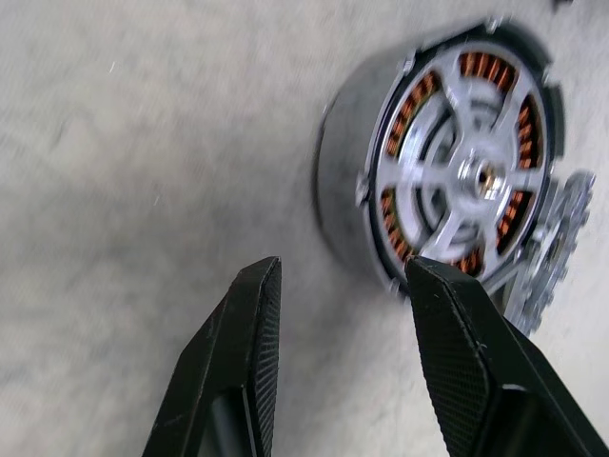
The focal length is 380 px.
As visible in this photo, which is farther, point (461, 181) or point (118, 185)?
point (461, 181)

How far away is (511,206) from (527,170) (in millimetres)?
13

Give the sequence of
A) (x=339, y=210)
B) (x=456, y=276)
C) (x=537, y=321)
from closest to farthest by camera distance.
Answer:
(x=456, y=276) → (x=339, y=210) → (x=537, y=321)

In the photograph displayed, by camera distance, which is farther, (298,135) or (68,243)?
(298,135)

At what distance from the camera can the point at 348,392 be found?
0.150 meters

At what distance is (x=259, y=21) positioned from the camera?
0.330 feet

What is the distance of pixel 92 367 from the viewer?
0.099 m

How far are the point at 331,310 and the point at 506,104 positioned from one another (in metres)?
0.091

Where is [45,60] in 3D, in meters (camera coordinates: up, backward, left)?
(0.036, -0.079, 0.055)

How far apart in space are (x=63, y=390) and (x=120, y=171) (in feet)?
0.193

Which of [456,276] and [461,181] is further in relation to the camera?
[461,181]

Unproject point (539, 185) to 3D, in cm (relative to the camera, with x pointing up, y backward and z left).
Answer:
(1.6, -13.6, -8.8)

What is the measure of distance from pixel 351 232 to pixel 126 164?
0.204 ft

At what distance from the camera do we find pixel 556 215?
0.519ft

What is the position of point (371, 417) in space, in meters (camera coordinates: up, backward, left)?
(-0.081, -0.161, -0.031)

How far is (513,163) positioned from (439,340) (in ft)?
0.268

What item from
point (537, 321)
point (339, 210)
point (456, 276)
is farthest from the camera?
point (537, 321)

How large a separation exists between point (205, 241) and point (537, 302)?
0.172 metres

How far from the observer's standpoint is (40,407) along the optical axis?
0.310ft

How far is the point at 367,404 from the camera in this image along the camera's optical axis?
15.8cm

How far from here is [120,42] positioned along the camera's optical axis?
3.38 inches

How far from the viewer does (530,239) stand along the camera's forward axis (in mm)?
143

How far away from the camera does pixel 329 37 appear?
11.3 centimetres
